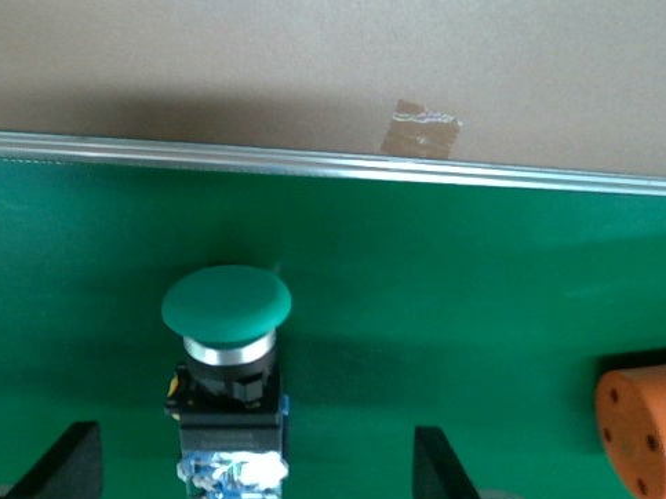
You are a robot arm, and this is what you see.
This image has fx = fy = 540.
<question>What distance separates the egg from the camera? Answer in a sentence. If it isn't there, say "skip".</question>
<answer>skip</answer>
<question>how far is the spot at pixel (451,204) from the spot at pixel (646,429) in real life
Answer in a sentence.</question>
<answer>The distance is about 0.096 metres.</answer>
